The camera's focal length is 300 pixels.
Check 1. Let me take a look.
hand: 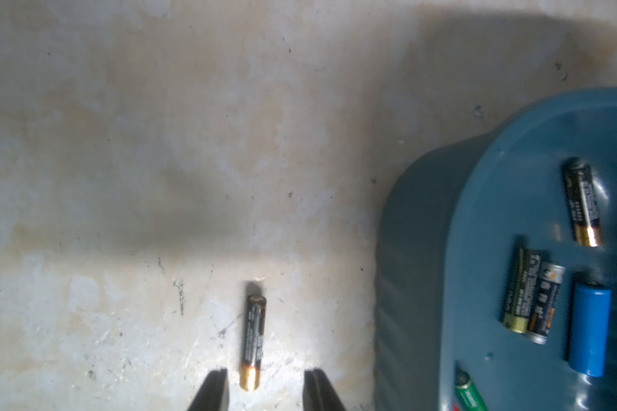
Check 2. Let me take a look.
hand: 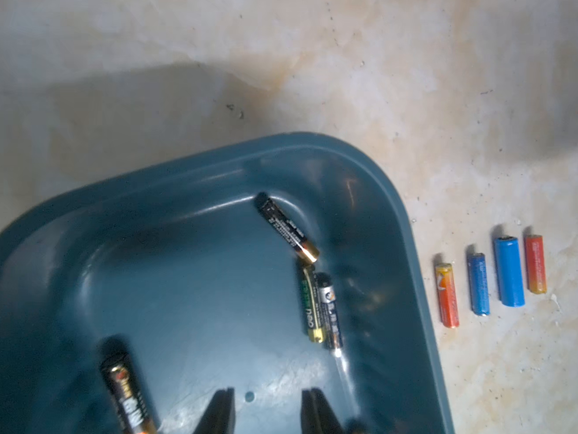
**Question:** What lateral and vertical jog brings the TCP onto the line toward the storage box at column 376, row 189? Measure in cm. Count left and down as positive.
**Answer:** [-3.8, -5.2]

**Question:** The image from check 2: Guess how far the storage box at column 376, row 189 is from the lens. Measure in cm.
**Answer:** 11.2

